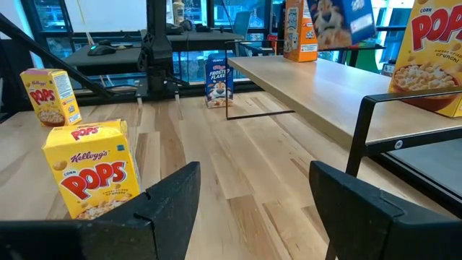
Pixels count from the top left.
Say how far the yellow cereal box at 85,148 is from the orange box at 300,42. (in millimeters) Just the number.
395
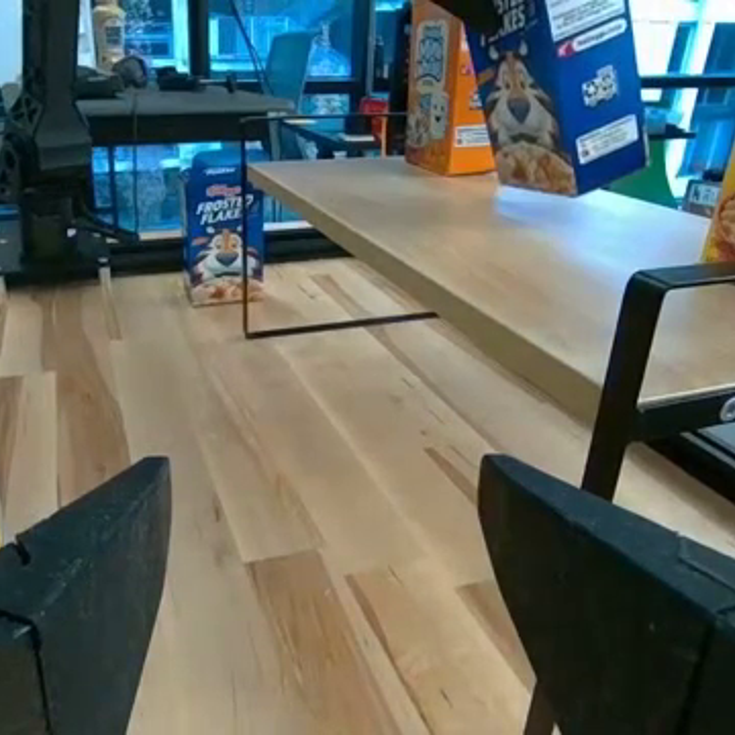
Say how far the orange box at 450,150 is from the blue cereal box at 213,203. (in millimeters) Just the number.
239
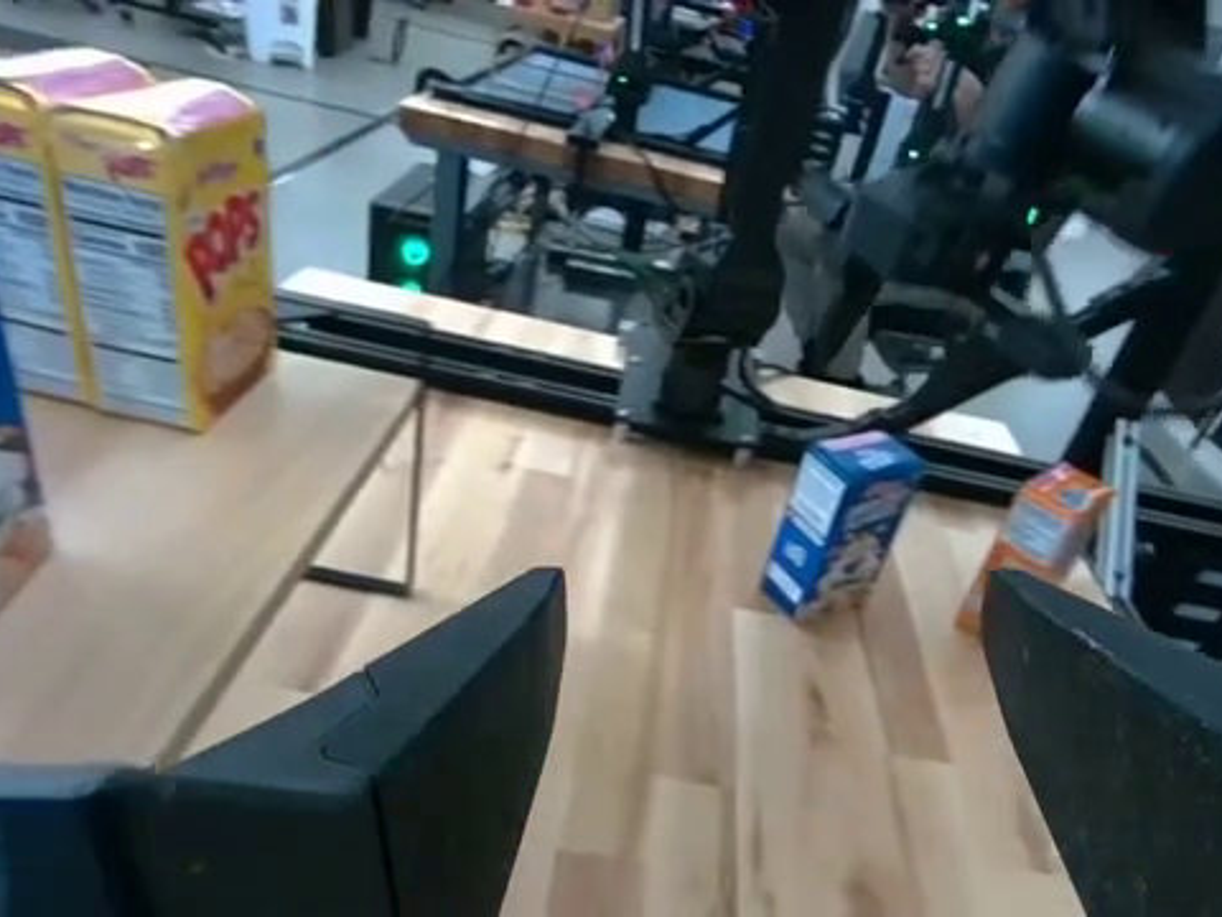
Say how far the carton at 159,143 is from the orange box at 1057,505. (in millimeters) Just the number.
504
